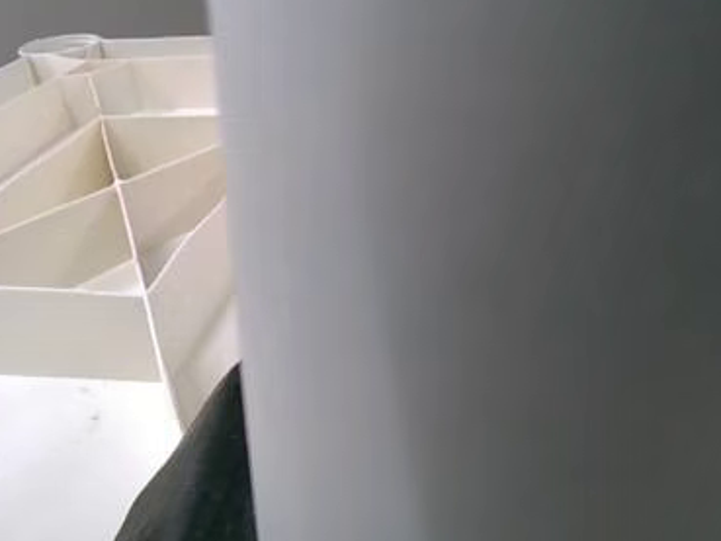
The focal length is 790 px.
Which one is more in the foreground, the surface at 86,422 or the surface at 432,124? The surface at 432,124.
Looking at this photo, what's the depth of the surface at 192,276 (inches)? It's roughly 9.8 inches from the lens.
For the log: distance between the surface at 317,430 and the surface at 86,422 (inches)? roughly 7.3 inches
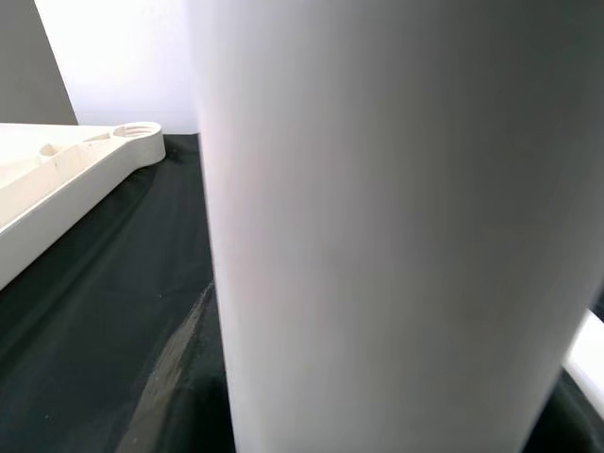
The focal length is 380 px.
Which one is more in the foreground, the surface at 70,312 or the surface at 211,71? The surface at 211,71.
Looking at this photo, what's the depth of the surface at 340,280 (inches)? It's roughly 2.0 inches from the lens.
For the log: distance between the surface at 351,243 and the surface at 340,280 (inches)? roughly 0.2 inches
